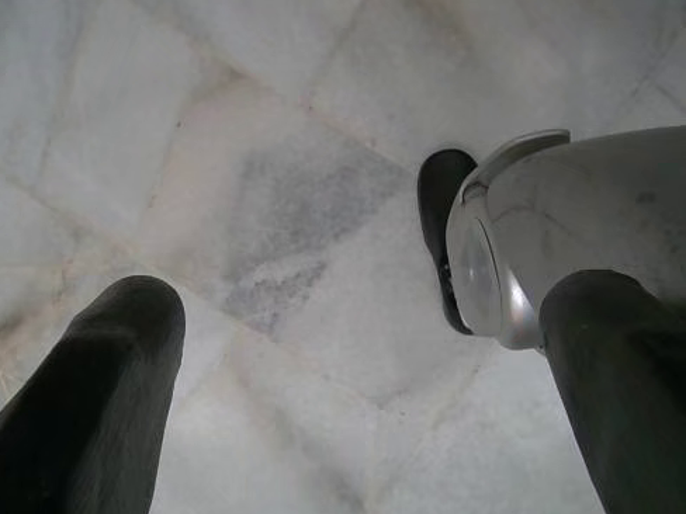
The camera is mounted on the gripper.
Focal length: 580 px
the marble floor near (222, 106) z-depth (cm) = 60
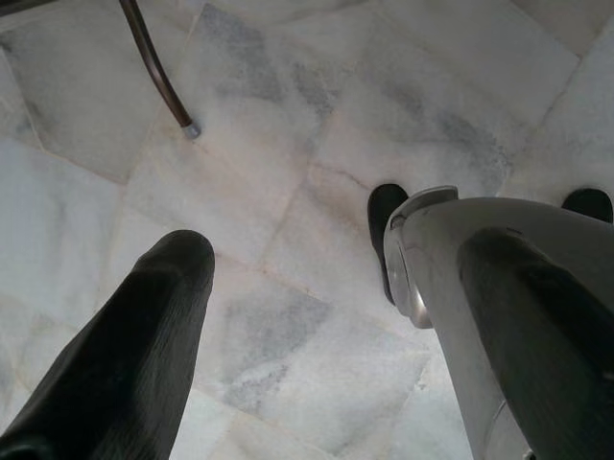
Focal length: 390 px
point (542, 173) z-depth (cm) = 56
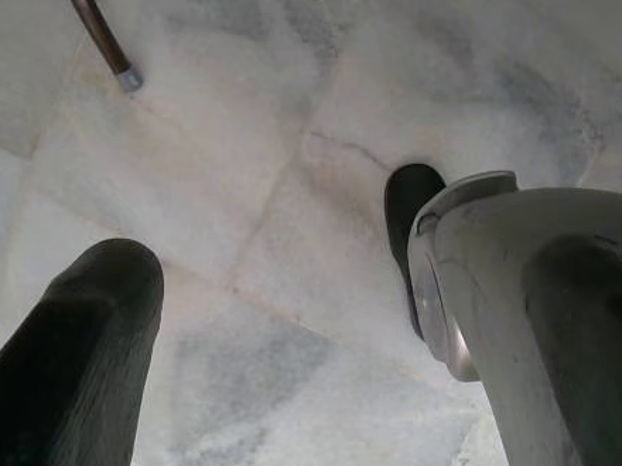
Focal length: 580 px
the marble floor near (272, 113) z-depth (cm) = 59
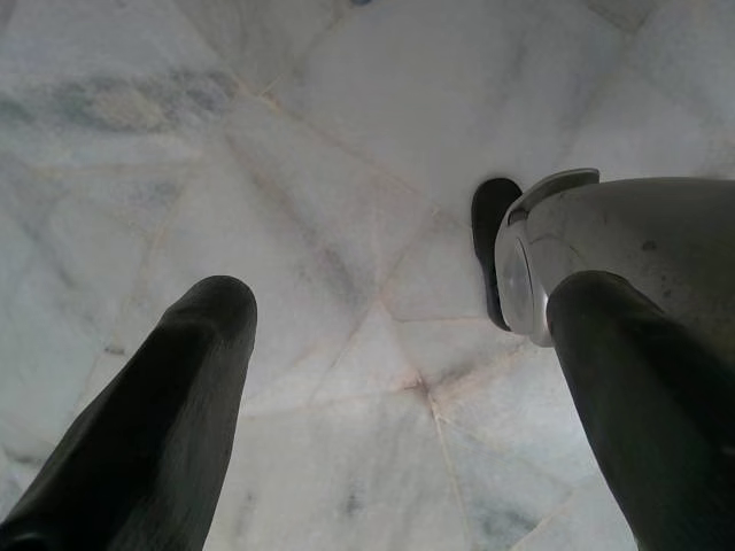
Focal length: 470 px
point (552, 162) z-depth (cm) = 55
